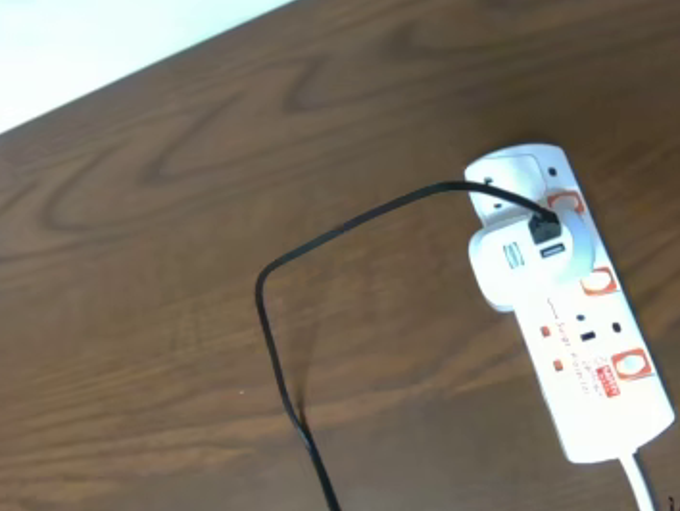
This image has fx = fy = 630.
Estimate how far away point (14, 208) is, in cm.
56.1
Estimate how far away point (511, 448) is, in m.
0.40
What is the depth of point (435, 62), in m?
0.47
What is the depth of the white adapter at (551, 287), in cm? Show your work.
True size ≈ 20.5 cm
Endpoints: (492, 152), (624, 453)
Size in pixels = √((624 − 492)² + (453 − 152)²) = 329 px
Distance = focal length × true size / size in pixels = 630 × 20.5 / 329 = 39.3 cm
